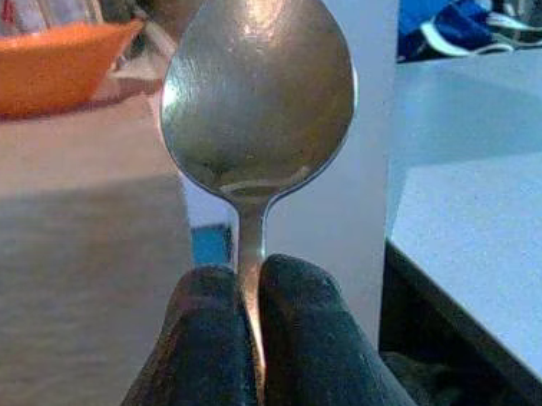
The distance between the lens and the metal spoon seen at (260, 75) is 5 inches.
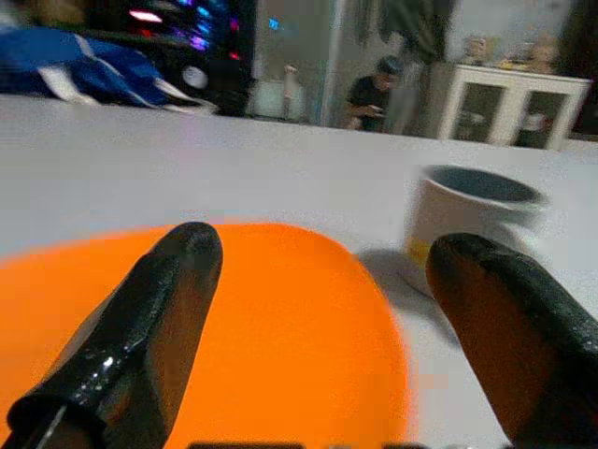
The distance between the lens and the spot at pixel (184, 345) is 3 inches.
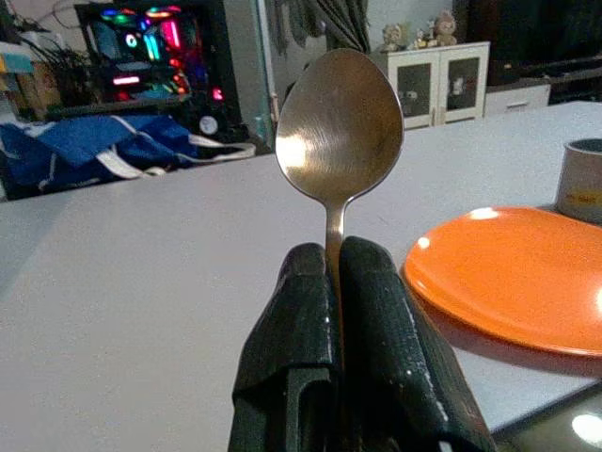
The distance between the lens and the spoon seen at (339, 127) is 5 inches.
